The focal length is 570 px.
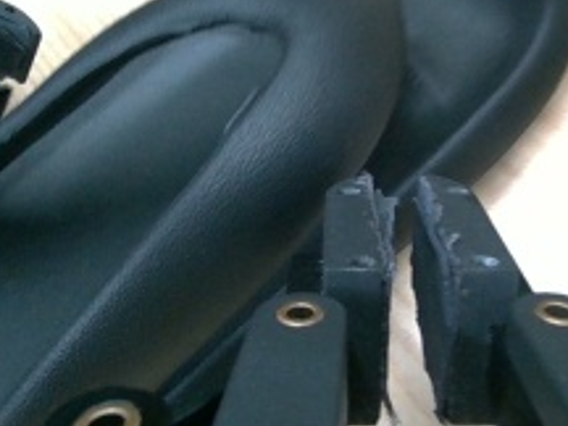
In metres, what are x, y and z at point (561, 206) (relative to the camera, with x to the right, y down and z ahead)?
(0.068, -0.002, 0.133)

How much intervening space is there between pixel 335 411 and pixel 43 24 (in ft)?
0.811

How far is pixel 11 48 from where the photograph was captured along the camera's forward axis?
0.188 m

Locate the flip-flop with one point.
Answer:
(119, 235)

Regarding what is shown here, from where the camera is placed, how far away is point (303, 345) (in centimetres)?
6.7

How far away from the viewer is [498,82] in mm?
135

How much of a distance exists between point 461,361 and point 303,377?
2.6cm

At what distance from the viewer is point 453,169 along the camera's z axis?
123 mm

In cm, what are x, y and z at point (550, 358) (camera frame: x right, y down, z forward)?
(3.0, 1.6, 6.1)

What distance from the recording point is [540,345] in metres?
0.063

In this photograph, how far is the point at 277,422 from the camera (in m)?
0.057

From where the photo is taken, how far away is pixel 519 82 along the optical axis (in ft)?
0.445

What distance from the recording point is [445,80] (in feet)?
0.469
